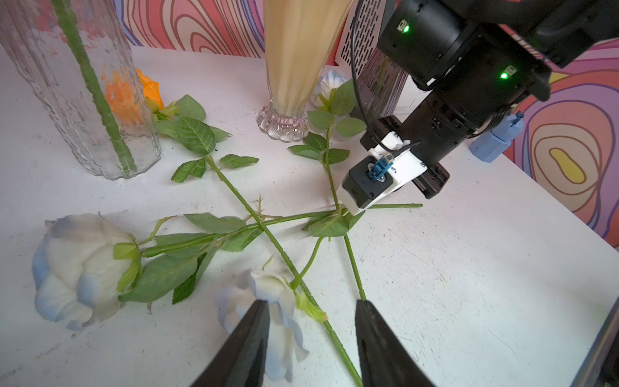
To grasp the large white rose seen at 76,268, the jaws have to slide left.
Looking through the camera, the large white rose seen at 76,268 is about 13.9 cm away.
